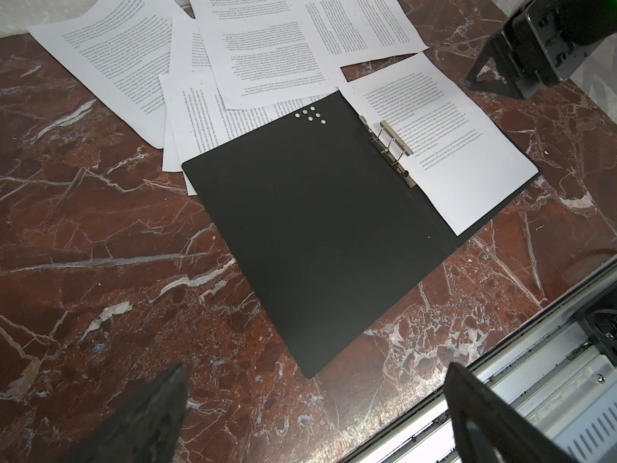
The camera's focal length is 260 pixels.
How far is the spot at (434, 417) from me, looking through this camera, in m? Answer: 0.28 m
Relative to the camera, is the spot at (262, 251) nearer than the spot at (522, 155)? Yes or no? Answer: yes
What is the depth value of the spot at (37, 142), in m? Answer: 0.36 m
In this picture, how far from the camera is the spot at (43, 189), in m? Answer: 0.34 m
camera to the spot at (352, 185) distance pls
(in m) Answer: 0.38 m
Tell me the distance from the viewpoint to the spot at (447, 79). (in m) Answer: 0.48 m
